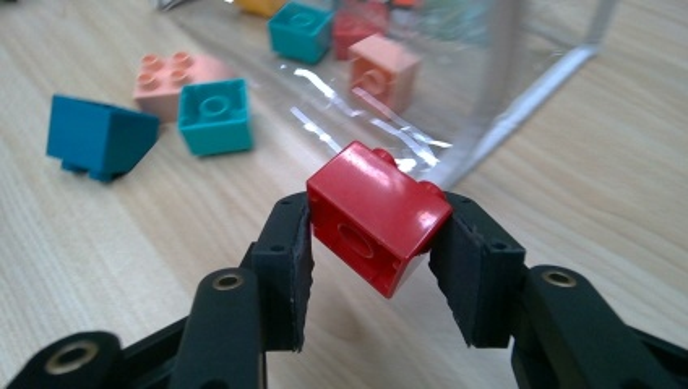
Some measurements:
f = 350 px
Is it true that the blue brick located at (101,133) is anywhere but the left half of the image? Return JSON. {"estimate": "no"}
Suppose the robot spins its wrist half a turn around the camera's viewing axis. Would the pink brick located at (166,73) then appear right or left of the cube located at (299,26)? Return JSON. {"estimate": "right"}
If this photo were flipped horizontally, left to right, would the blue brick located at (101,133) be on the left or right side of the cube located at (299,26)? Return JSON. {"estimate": "right"}
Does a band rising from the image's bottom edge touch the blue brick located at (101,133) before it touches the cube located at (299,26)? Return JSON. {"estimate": "yes"}
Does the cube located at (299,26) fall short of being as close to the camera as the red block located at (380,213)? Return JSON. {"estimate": "yes"}
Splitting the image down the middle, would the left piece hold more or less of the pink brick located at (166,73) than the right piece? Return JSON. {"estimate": "more"}
